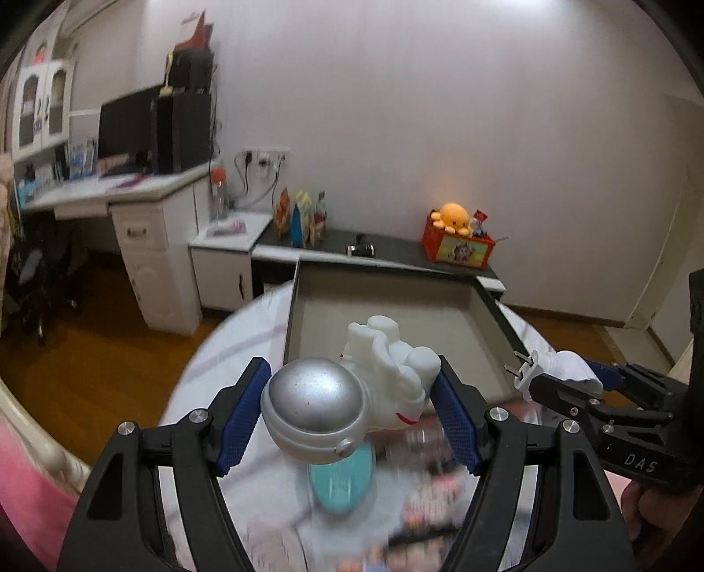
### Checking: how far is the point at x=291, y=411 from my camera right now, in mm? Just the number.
85

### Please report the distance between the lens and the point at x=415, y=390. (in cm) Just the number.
9.1

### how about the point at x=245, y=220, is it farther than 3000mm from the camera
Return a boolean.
false

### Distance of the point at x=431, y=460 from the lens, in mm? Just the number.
207

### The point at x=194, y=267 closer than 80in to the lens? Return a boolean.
true

